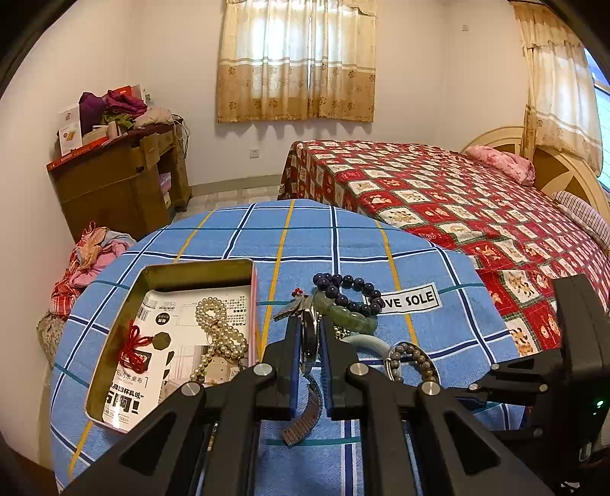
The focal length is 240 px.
- Which sits further from the lens, the spot at (x=219, y=113) or the spot at (x=500, y=280)? Tell me briefly.
- the spot at (x=219, y=113)
- How far back from the lens is the spot at (x=299, y=350) in inches? No need to be exact. Tell me briefly.
- 4 inches.
- Can you tell how far the spot at (x=222, y=340) is from the camera in inches? No need to be exact. Tell me briefly.
- 8 inches.
